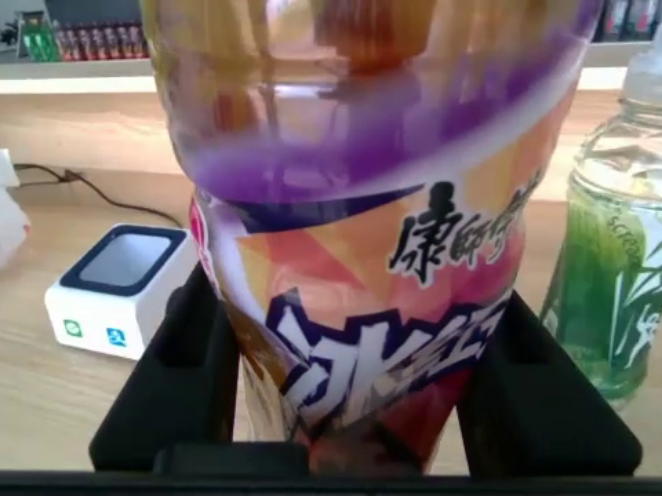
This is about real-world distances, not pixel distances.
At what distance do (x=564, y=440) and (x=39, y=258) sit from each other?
0.509 metres

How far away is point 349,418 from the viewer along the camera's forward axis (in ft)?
0.275

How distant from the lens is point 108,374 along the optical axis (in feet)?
1.023

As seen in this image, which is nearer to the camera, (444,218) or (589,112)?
(444,218)

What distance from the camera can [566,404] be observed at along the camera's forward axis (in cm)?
7.5

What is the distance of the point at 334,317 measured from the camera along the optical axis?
0.071m

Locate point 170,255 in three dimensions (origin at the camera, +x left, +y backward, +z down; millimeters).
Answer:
(120, -327, 6)

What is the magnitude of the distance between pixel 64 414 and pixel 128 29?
2.126 m

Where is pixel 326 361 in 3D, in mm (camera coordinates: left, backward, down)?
(1, -76, 19)

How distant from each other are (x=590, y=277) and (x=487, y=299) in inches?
8.51

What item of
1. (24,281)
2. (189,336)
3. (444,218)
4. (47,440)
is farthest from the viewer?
(24,281)

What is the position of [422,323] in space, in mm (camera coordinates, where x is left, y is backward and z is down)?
(-15, -73, 12)

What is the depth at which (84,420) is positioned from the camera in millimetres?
279

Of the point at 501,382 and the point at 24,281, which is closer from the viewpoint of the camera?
the point at 501,382

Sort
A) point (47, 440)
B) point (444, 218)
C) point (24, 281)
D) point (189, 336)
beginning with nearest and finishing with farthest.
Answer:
point (444, 218) < point (189, 336) < point (47, 440) < point (24, 281)

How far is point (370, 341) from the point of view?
0.241ft

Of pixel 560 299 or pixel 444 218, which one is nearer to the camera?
pixel 444 218

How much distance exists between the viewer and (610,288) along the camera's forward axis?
0.830 ft

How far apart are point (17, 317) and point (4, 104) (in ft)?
1.657

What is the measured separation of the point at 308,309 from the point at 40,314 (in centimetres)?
38.9

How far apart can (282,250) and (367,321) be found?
0.059ft

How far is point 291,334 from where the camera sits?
0.244ft

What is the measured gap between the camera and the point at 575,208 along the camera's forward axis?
0.255 metres
